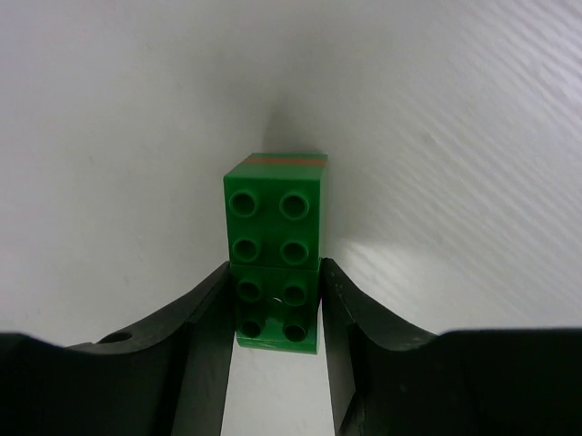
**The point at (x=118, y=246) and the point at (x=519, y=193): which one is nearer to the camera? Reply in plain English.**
The point at (x=519, y=193), it seems.

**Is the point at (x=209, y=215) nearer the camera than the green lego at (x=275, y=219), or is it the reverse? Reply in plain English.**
The nearer one is the green lego at (x=275, y=219).

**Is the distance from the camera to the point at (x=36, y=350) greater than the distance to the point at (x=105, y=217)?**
No.

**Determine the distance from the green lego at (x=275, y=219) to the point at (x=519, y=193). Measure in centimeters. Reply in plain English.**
About 9.3 cm.

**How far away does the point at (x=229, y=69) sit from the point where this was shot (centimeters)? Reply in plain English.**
It's roughly 14.4 cm from the lens.

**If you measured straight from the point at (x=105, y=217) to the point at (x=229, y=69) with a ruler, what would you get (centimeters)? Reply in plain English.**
10.8 cm or so.

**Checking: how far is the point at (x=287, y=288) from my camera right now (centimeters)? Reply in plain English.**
12.7 cm or so.

